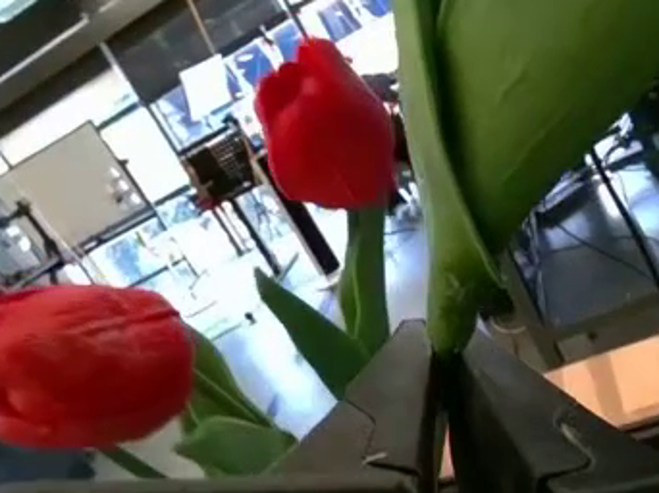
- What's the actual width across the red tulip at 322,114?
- 3.2 centimeters
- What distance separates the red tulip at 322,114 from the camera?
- 15.7 centimeters
